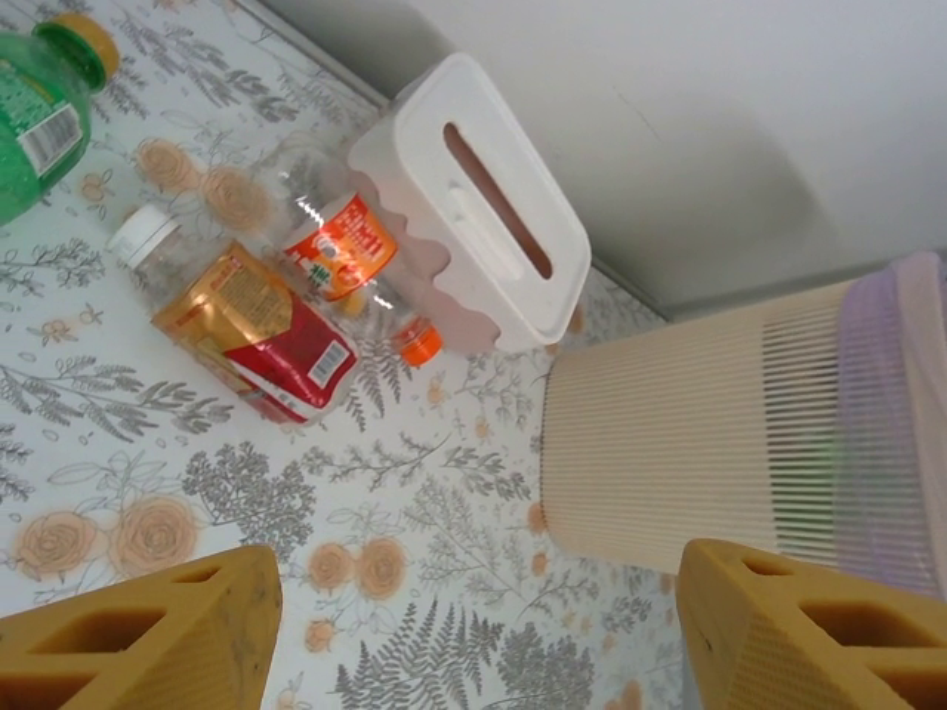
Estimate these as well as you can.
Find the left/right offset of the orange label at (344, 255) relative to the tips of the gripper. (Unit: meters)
0.076 meters left or so.

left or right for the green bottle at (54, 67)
Should be left.

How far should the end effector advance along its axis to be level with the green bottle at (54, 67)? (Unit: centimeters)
Approximately 20.4 centimeters.

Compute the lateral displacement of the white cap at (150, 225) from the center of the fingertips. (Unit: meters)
0.153 meters left, roughly.

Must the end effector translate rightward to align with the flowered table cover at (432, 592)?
No.

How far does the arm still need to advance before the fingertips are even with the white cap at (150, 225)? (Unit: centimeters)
Approximately 20.0 centimeters.

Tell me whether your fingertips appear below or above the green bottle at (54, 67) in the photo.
The fingertips appear below the green bottle at (54, 67) in the photo.

